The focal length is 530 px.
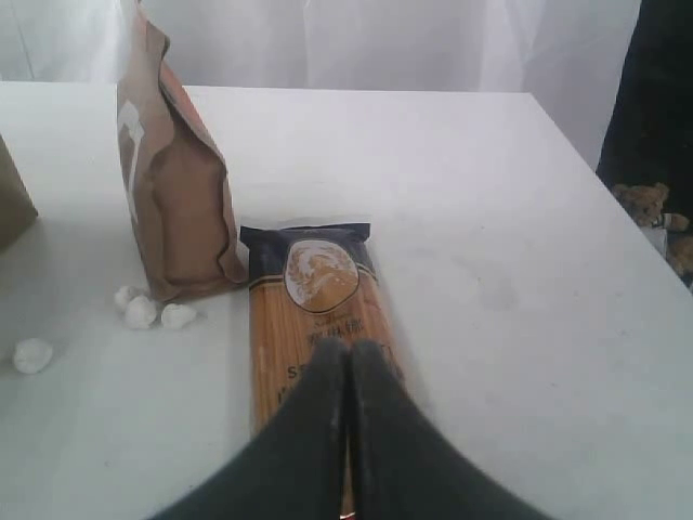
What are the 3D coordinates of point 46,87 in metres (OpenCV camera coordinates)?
(-0.388, -0.194, 0.700)

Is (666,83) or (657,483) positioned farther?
(666,83)

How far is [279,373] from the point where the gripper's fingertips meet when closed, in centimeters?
18.7

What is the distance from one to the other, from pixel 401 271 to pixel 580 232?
16.8 cm

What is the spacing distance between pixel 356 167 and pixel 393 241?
13.2 cm

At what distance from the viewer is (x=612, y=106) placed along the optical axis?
797 millimetres

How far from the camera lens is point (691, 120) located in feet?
2.890

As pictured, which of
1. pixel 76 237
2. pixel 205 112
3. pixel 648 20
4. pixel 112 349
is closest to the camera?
pixel 112 349

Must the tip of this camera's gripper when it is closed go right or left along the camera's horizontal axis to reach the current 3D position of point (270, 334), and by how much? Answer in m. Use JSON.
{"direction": "left", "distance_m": 0.045}

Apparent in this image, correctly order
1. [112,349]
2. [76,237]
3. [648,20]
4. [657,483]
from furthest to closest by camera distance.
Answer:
[648,20], [76,237], [112,349], [657,483]

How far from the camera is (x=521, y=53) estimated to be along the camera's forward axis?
2.472 ft

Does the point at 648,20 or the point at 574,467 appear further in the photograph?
the point at 648,20

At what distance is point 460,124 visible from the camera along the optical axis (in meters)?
0.645

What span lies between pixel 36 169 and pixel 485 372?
454mm

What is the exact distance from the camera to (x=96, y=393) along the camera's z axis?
0.309m

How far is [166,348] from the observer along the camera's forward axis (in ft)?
1.111

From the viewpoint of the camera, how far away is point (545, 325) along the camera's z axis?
36.3cm

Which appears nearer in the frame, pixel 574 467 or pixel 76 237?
pixel 574 467

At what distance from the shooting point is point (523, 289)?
0.393m

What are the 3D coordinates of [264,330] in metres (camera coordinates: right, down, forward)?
(-0.049, 0.058, 0.327)

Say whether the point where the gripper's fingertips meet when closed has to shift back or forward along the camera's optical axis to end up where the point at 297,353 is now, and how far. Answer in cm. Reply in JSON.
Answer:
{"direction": "forward", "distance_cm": 18.7}

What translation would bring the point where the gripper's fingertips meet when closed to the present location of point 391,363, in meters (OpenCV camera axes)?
(0.028, 0.042, 0.189)

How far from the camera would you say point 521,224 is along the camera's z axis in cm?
46.5

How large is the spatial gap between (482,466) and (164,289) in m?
0.225

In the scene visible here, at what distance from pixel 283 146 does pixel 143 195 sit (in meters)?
0.262

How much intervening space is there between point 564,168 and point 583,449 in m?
0.337

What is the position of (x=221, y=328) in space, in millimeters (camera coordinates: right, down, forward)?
(-82, 61, 353)
